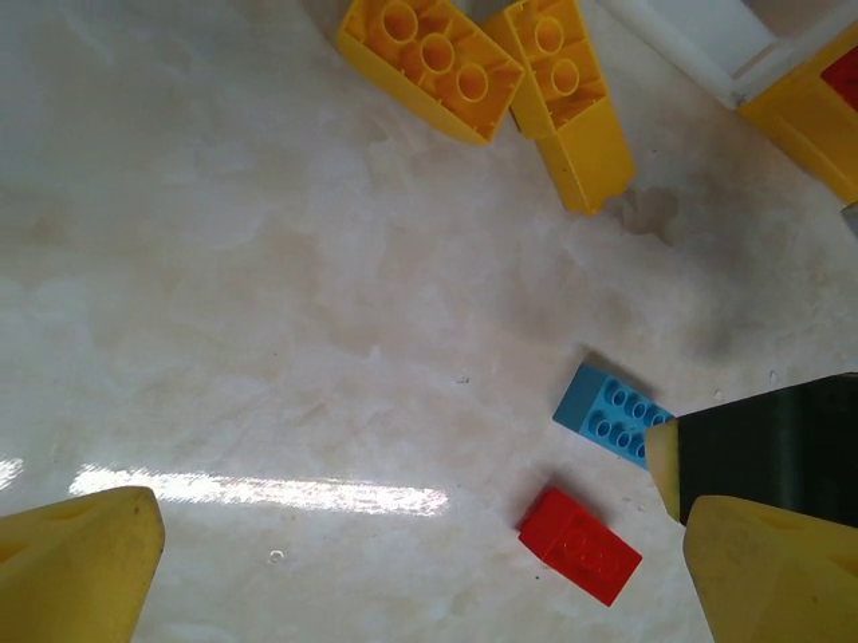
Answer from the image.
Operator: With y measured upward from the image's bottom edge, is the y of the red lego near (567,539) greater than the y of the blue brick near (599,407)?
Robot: no
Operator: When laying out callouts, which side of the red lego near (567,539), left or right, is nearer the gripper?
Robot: left
